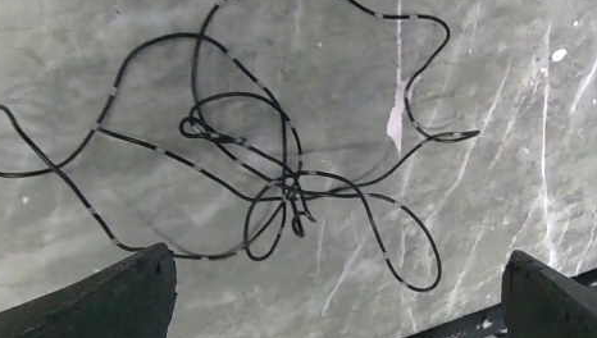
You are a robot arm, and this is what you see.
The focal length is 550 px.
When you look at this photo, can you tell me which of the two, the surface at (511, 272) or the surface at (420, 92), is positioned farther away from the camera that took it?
The surface at (420, 92) sits farther back.
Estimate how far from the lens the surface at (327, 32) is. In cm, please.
Close to 20.4cm.
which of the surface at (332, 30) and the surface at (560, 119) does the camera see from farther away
The surface at (560, 119) is more distant.
